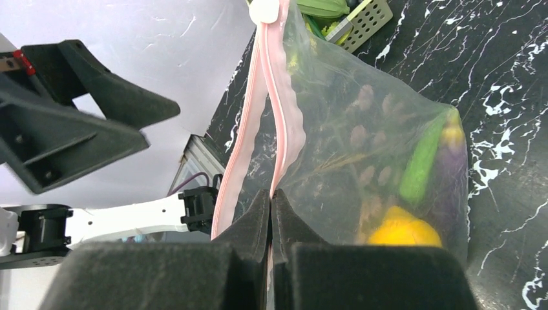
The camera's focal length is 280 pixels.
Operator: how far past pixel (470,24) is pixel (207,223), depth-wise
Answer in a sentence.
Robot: The additional distance from the camera to pixel (207,223), beyond pixel (470,24), is 12.3 cm.
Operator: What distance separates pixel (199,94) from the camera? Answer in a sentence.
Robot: The camera's distance to pixel (199,94) comes out to 77.8 cm.
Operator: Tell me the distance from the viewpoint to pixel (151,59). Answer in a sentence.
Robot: Seen from the camera, pixel (151,59) lies at a depth of 66.4 cm.
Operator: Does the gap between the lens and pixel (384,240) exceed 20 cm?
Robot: Yes.
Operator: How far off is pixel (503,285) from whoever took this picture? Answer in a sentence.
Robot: The camera is separated from pixel (503,285) by 31.9 cm.
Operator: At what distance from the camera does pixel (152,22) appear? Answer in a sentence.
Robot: From where the picture was taken, pixel (152,22) is about 62.6 cm away.
